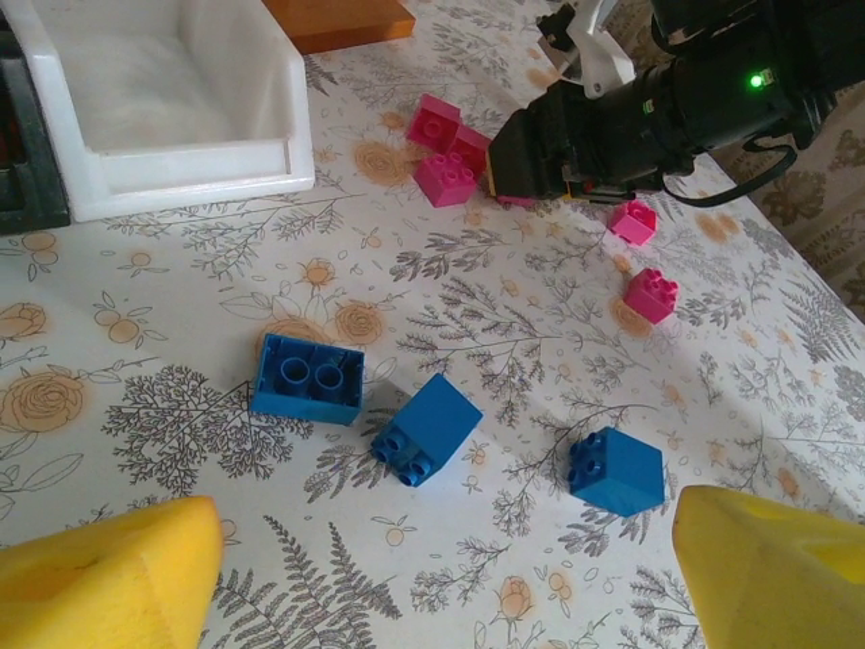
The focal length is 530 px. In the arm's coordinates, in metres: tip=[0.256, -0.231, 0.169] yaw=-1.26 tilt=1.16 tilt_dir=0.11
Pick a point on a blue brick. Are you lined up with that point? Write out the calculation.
Blue brick: pixel (311, 381)
Where the gripper would land if lowered straight down: (286, 635)
Error right in the image ≈ -0.009 m (measured in the arm's xy plane; from this camera angle, the point appears right of the landing spot)
Error up in the image ≈ 0.100 m
Image right, in the arm's axes = (cos(yaw), sin(yaw)) = (cos(-1.26), sin(-1.26)) = (0.306, -0.952)
Image up, in the arm's axes = (-sin(yaw), cos(yaw)) = (0.952, 0.306)
Move = error right * image right + error up * image up = -0.009 * (0.306, -0.952) + 0.100 * (0.952, 0.306) = (0.092, 0.039) m
New position = tip + move = (0.256, -0.231) + (0.092, 0.039) = (0.348, -0.192) m
Length of the move = sqrt(0.092^2 + 0.039^2) = 0.100 m
Lined up (within 0.02 m)? 0.100 >= 0.02, so no
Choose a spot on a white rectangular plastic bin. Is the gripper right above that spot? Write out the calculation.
White rectangular plastic bin: pixel (176, 107)
Where the gripper would land if lowered straight down: (286, 635)
Error right in the image ≈ -0.117 m
Error up in the image ≈ 0.277 m
Image right, in the arm's axes = (cos(yaw), sin(yaw)) = (cos(-1.26), sin(-1.26)) = (0.306, -0.952)
Image up, in the arm's axes = (-sin(yaw), cos(yaw)) = (0.952, 0.306)
Move = error right * image right + error up * image up = -0.117 * (0.306, -0.952) + 0.277 * (0.952, 0.306) = (0.228, 0.196) m
New position = tip + move = (0.256, -0.231) + (0.228, 0.196) = (0.484, -0.035) m
Length of the move = sqrt(0.228^2 + 0.196^2) = 0.301 m
Lined up (within 0.02 m)? 0.301 >= 0.02, so no
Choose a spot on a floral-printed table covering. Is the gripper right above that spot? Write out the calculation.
Floral-printed table covering: pixel (137, 318)
Where the gripper would land if lowered straight down: (286, 635)
Error right in the image ≈ -0.091 m
Error up in the image ≈ 0.125 m
Image right, in the arm's axes = (cos(yaw), sin(yaw)) = (cos(-1.26), sin(-1.26)) = (0.306, -0.952)
Image up, in the arm's axes = (-sin(yaw), cos(yaw)) = (0.952, 0.306)
Move = error right * image right + error up * image up = -0.091 * (0.306, -0.952) + 0.125 * (0.952, 0.306) = (0.091, 0.125) m
New position = tip + move = (0.256, -0.231) + (0.091, 0.125) = (0.347, -0.106) m
Length of the move = sqrt(0.091^2 + 0.125^2) = 0.155 m
Lined up (within 0.02 m)? 0.155 >= 0.02, so no
